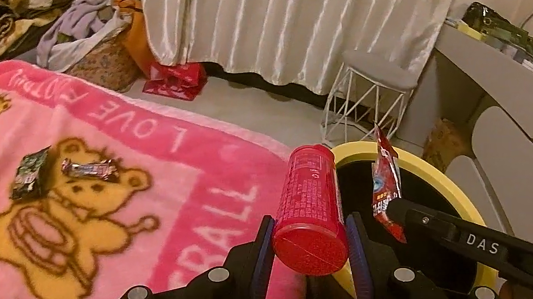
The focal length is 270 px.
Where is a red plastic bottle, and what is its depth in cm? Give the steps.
Position in the image: (310, 208)
Edges: (276, 216), (341, 206)
Size in the image = √((341 - 276)² + (216 - 206)²) = 66 px
Physical size ≈ 3.0 cm
Distance from the camera = focal length × physical size / size in the image = 270 × 3.0 / 66 = 12.3 cm
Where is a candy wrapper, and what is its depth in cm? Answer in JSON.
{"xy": [89, 168], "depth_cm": 23.9}
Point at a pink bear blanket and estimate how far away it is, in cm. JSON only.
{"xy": [87, 232], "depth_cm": 18.9}
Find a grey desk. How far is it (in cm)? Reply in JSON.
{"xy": [507, 100], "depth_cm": 61.1}
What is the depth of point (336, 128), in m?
1.434
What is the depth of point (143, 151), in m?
0.292
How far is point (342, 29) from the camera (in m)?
1.225
